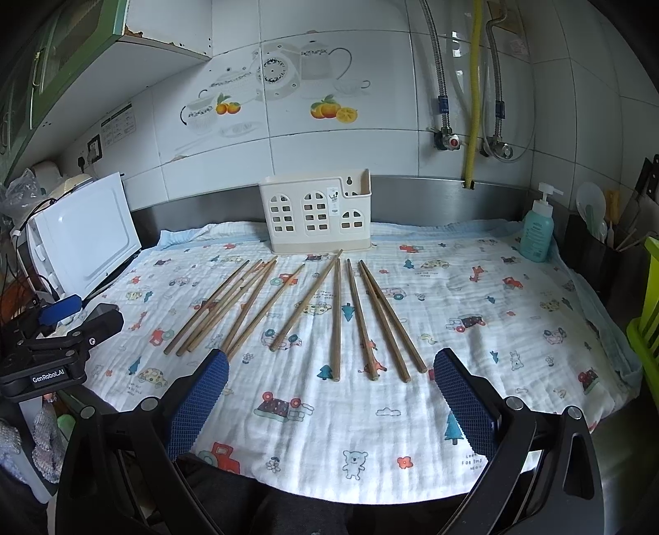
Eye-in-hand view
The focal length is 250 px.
Need the closer of the spot at pixel (217, 273) and the spot at pixel (398, 179) to the camera. Return JSON.
Answer:
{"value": "spot at pixel (217, 273)"}
I need to know which of the spot at pixel (447, 217) and the spot at pixel (525, 359) is farther from the camera. Return JSON.
Answer:
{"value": "spot at pixel (447, 217)"}
Which of the spot at pixel (131, 243) and the spot at pixel (218, 103) is at the front, depth-wise? Return JSON.
Answer:
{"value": "spot at pixel (218, 103)"}
Any idea how far the spot at pixel (525, 359) is from the spot at pixel (218, 103) in mm? Return JSON.
Answer:
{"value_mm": 739}
Estimate the distance between the camera and the spot at pixel (279, 368). Give it in mm. Return JSON.
Answer:
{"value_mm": 258}
what's the real distance the spot at pixel (217, 273) to the spot at pixel (131, 243)
Give it in mm. Return JSON.
Answer:
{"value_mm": 377}
